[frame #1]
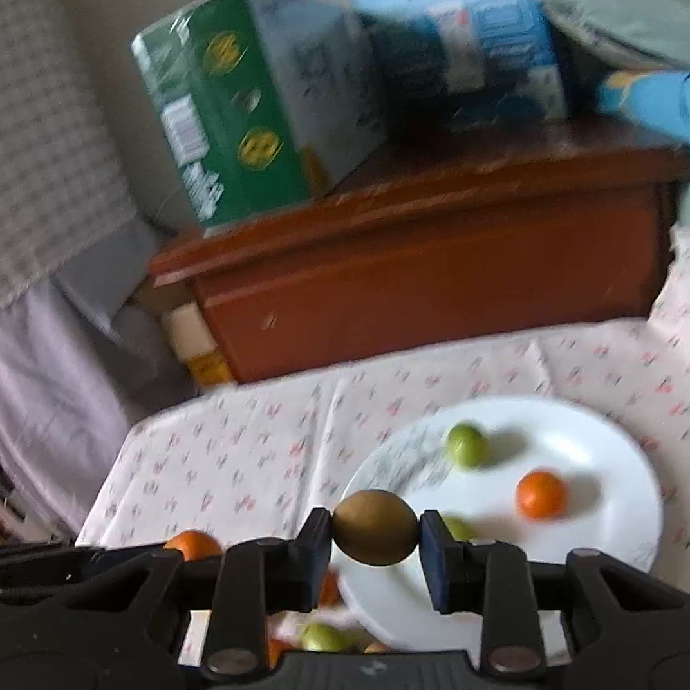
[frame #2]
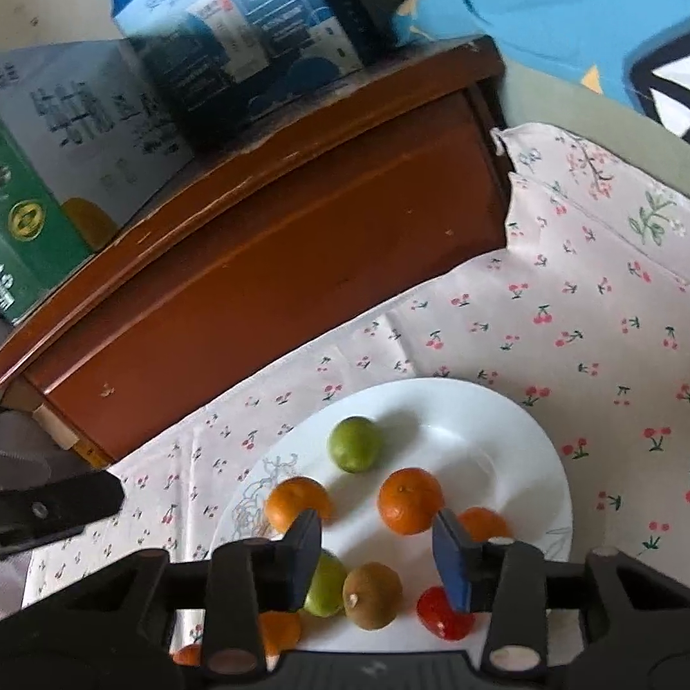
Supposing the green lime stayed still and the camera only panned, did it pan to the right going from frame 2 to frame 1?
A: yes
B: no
B

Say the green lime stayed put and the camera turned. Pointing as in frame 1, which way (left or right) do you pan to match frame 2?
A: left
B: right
B

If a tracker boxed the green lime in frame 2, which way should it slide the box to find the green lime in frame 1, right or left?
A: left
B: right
B

